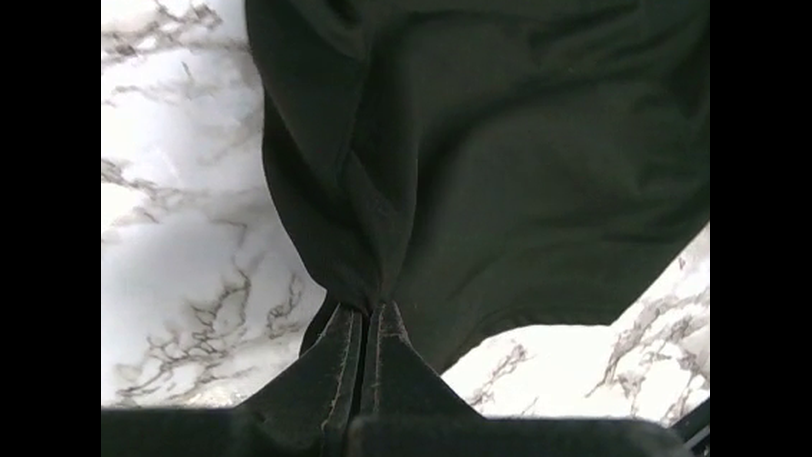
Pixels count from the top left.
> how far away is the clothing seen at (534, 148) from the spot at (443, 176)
~6.6 cm
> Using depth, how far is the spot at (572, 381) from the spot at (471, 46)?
~22.5 cm
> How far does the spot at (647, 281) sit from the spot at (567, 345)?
~7.6 cm
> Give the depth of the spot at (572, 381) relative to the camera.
~37.2 cm
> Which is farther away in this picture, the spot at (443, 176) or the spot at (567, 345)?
the spot at (567, 345)
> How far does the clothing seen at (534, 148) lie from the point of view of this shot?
~34.4 cm
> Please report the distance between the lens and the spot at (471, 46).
~33.3 cm
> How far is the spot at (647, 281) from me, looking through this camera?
~39.1 cm
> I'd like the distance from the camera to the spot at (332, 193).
~27.7 cm
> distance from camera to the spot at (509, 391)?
~35.0 cm
